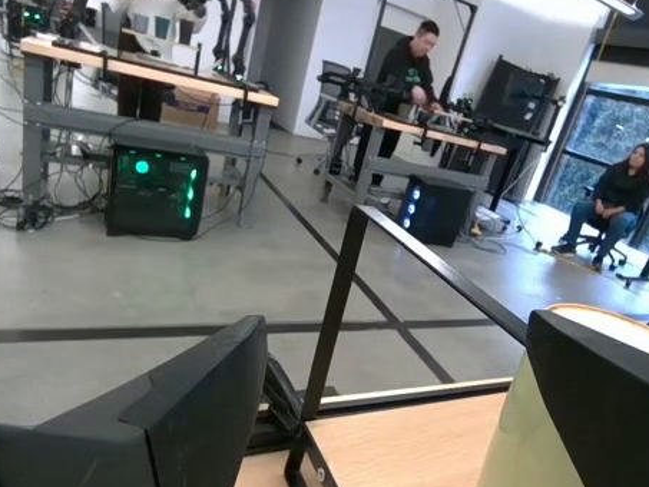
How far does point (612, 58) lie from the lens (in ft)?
15.206

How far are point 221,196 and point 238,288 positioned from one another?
1.162 m

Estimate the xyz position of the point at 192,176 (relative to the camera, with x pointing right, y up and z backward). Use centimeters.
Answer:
(-68.2, 34.6, -247.0)

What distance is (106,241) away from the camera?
2331 mm

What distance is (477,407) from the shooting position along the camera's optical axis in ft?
1.109

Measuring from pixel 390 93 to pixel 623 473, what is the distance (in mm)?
3475

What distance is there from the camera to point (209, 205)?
3103mm

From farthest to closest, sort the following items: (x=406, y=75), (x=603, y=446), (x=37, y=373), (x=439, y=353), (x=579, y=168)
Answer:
(x=579, y=168) → (x=406, y=75) → (x=439, y=353) → (x=37, y=373) → (x=603, y=446)

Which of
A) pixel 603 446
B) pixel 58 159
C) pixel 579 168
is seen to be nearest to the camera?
pixel 603 446

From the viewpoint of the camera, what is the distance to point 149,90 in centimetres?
270.0

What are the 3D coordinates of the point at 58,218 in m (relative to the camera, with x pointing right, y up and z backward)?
(-1.348, 0.126, -2.429)

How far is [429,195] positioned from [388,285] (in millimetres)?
974

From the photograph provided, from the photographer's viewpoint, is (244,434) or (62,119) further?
(62,119)

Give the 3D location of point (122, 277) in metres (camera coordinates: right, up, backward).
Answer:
(-0.874, -0.147, -2.065)

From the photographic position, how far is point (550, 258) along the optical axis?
3.894m

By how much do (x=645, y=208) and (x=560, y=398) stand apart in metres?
4.831

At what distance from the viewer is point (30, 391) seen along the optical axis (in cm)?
136.5

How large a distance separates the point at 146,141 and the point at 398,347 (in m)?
1.585

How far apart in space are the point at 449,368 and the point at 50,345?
1523 millimetres

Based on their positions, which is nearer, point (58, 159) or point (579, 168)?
point (58, 159)

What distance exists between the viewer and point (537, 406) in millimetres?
186

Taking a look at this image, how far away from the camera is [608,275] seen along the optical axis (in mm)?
3819

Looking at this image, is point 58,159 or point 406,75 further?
point 406,75
